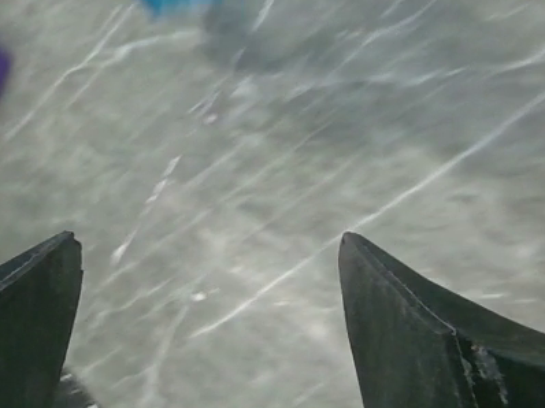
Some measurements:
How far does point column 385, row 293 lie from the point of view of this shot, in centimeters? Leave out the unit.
10.9
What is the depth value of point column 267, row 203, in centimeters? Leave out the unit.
40.9
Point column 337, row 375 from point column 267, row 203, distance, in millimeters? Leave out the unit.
131
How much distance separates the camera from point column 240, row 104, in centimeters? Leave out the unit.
42.7
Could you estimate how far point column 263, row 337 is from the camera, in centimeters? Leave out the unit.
39.9
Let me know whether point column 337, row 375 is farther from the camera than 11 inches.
Yes.
